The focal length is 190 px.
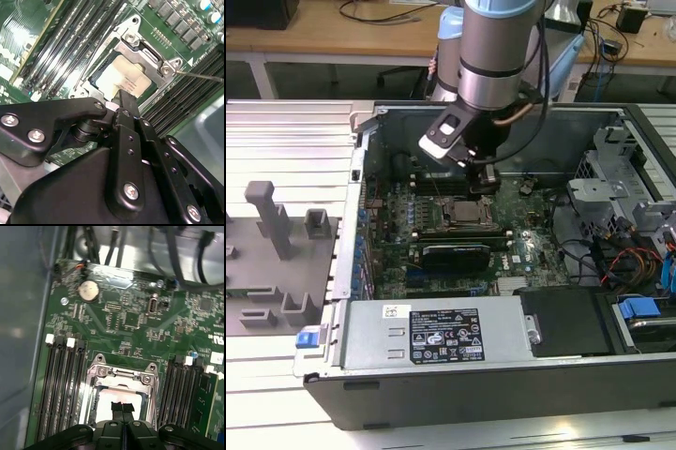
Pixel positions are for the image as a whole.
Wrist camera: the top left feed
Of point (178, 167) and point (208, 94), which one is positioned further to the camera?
point (208, 94)

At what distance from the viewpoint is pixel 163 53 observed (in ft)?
0.570

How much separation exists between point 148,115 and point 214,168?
81mm

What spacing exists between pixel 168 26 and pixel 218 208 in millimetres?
143

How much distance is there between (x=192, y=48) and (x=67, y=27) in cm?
11.3

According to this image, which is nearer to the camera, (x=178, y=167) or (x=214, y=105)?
(x=178, y=167)

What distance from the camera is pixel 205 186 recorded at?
96mm

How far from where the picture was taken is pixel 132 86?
0.182 m

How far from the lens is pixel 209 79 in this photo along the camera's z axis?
185 mm

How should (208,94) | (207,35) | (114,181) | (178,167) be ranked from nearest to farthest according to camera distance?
(114,181) < (178,167) < (207,35) < (208,94)

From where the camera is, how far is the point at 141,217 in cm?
6.4

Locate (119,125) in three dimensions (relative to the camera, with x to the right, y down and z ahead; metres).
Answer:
(0.004, 0.007, 0.104)

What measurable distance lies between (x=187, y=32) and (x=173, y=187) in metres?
0.137

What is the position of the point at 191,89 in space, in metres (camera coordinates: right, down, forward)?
(0.083, -0.023, 0.191)

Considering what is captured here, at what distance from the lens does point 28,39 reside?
0.545 ft

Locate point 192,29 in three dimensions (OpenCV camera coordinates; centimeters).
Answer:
(6.9, -7.1, 15.8)

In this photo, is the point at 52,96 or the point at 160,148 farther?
the point at 52,96

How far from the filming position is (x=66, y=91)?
0.192 metres

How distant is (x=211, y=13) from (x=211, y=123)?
10.5cm

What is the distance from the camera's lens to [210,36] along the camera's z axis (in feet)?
0.547

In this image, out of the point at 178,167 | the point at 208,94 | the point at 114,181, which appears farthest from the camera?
the point at 208,94

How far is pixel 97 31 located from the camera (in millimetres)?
162

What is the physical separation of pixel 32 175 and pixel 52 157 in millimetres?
182
